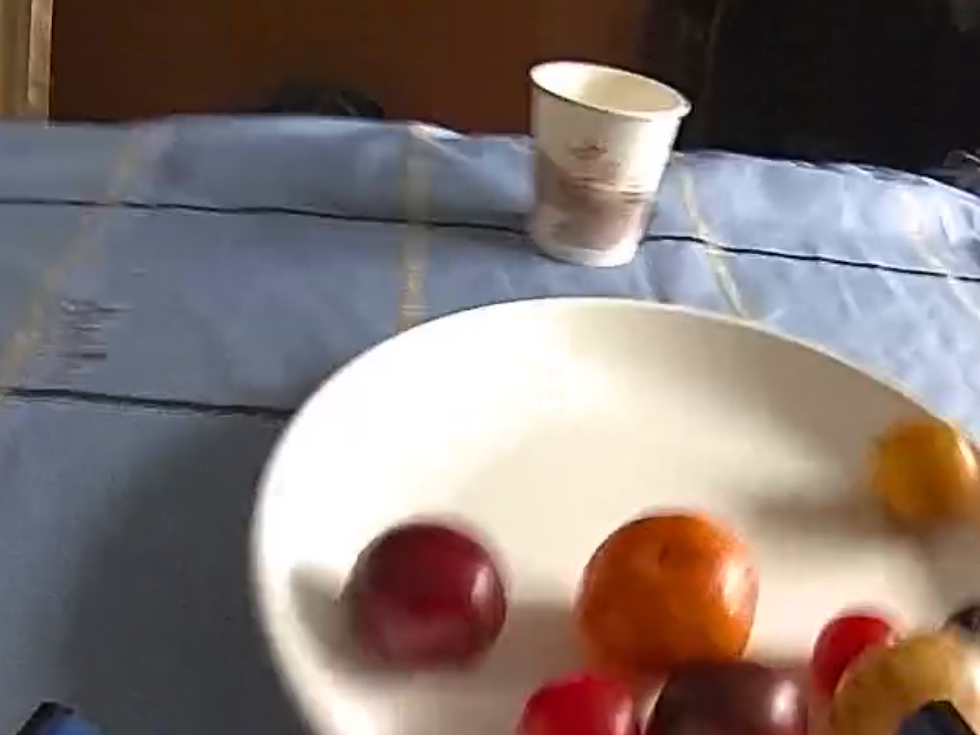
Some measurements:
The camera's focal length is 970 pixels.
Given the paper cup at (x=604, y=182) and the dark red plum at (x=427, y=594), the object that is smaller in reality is the dark red plum.
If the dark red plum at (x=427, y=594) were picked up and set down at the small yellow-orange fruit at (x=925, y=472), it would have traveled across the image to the right.
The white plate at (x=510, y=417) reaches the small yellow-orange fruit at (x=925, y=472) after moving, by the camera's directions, 14 centimeters right, 2 centimeters down and 2 centimeters back.
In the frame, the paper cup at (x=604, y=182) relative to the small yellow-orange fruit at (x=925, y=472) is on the left.
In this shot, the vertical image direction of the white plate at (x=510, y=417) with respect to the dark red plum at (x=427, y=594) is up.
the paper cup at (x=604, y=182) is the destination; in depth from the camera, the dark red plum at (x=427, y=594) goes farther
